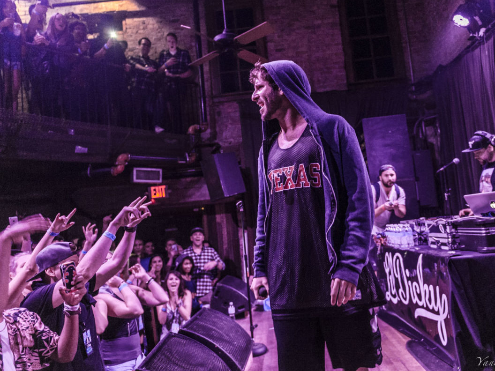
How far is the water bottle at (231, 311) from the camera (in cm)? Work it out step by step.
Opposite edges: (231, 301), (231, 318)
Actual span: about 26.7 cm
Apparent span = 318 - 301 = 17 px
Focal length: about 360 px
Distance = focal length * actual span / apparent span = 360 * 26.7 / 17 = 565.4 cm
